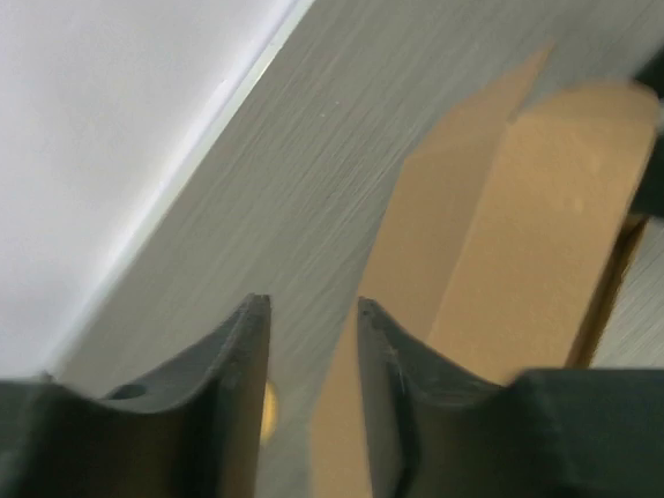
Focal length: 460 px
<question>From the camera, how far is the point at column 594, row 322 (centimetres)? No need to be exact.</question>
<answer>Along the camera's viewing axis, the point at column 594, row 322 is 36 centimetres out.</answer>
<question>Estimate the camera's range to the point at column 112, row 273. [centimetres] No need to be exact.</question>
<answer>In this image, the depth of the point at column 112, row 273 is roughly 62 centimetres.</answer>
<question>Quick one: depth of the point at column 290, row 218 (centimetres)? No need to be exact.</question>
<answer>The point at column 290, row 218 appears at a camera distance of 50 centimetres.</answer>
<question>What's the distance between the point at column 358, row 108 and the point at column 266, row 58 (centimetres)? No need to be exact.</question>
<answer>Measured point to point, the point at column 358, row 108 and the point at column 266, row 58 are 15 centimetres apart.</answer>
